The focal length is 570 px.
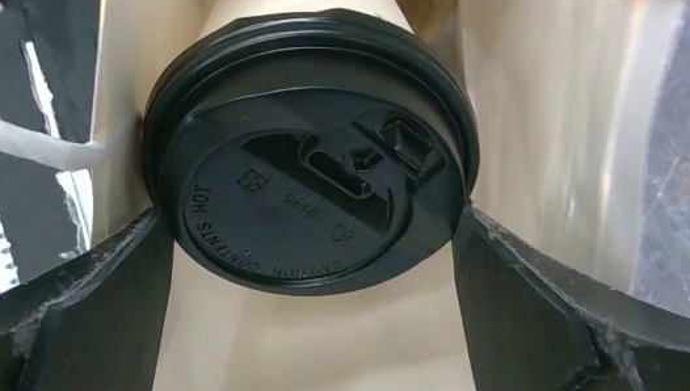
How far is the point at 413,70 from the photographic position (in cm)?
12.9

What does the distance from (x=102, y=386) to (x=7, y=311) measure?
2.4cm

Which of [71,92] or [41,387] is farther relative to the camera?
[71,92]

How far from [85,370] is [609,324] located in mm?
78

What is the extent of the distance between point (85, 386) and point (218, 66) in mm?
71

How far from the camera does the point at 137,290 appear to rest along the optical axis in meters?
0.113

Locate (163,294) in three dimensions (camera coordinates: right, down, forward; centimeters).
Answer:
(-4.2, 2.3, 13.2)

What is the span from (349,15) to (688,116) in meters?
0.457

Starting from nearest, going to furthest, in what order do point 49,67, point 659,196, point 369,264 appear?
point 369,264, point 49,67, point 659,196

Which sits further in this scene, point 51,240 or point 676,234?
point 676,234

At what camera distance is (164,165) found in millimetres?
128

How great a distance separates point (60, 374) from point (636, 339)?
76 mm

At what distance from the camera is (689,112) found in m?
0.482

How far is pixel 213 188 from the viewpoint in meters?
0.132

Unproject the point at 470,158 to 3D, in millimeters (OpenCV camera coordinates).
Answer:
(31, -9, 140)

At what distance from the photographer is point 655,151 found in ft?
1.565

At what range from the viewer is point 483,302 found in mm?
124

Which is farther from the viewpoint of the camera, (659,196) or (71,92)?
(659,196)

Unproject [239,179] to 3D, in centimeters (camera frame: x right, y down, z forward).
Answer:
(-2.5, -0.4, 13.1)

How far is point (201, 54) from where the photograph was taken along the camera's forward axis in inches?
4.95

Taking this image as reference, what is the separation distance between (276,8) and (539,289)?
3.44 inches

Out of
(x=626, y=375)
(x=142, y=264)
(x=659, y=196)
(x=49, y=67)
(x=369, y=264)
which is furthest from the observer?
(x=659, y=196)

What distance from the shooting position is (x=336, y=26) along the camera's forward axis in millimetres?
125
